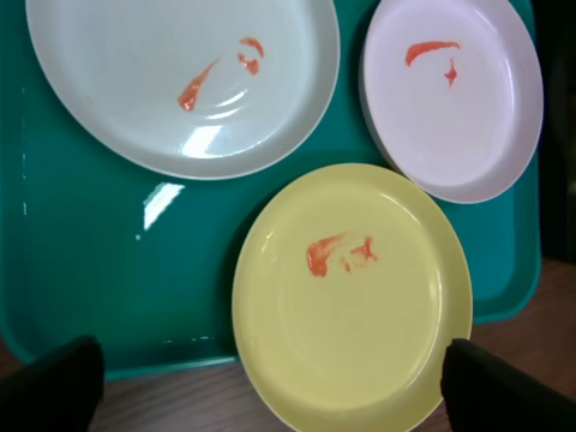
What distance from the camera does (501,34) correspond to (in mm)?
342

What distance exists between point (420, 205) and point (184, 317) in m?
0.189

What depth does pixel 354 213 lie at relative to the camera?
288 mm

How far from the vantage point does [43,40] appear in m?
0.199

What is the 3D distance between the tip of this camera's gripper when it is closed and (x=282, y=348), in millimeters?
176

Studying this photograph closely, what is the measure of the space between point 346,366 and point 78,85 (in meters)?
0.251

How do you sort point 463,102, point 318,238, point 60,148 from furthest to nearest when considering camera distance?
point 463,102, point 318,238, point 60,148

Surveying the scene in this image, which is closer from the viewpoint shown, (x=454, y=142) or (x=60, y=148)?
(x=60, y=148)

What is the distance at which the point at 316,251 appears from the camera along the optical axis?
0.276 metres

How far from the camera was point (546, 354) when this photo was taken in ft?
1.248

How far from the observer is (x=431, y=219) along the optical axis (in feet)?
0.988

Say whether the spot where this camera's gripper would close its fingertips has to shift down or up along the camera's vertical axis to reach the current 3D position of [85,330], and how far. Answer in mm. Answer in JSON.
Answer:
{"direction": "down", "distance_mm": 34}

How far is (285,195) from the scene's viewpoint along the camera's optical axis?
0.843 feet

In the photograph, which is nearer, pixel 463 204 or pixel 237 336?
pixel 237 336

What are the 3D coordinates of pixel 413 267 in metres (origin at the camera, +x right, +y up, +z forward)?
(0.097, -0.040, 0.306)

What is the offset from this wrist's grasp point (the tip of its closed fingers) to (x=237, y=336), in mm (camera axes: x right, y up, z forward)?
(-27, -40, 142)

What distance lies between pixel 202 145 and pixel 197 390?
0.159 m

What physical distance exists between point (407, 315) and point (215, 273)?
152mm

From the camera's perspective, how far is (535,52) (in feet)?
1.156

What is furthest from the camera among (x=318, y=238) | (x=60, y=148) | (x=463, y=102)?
(x=463, y=102)

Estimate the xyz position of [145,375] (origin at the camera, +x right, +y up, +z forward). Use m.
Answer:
(-0.089, -0.099, 0.238)

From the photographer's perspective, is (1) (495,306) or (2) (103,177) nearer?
(2) (103,177)

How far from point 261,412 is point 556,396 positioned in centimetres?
23.5

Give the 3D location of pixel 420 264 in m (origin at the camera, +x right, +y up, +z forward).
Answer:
(0.103, -0.038, 0.308)

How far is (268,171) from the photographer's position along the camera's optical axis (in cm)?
26.8

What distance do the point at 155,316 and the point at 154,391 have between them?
4.8cm

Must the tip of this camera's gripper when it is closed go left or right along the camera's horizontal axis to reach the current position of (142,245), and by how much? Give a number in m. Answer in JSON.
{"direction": "left", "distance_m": 0.085}
